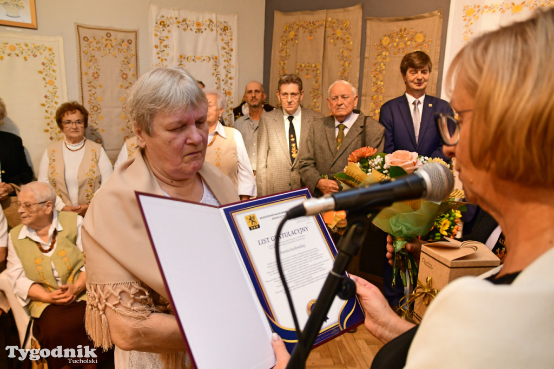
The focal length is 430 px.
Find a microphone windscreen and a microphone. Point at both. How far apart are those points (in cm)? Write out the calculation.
Microphone windscreen: pixel (437, 181), depth ≈ 56.7 cm
Microphone: pixel (384, 192), depth ≈ 54.3 cm
Gap in the image plane ≈ 7.7 cm
Depth gap = 56.7 - 54.3 = 2.4 cm
Straight-line distance = √(gap in the image plane² + depth gap²) = √(7.7² + 2.4²) = 8.1 cm
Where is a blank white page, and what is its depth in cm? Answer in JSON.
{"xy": [209, 285], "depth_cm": 68.6}
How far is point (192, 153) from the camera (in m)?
0.921
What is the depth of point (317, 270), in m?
0.807
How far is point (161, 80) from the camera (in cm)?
85.1
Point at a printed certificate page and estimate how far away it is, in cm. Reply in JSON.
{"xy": [295, 261], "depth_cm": 79.0}
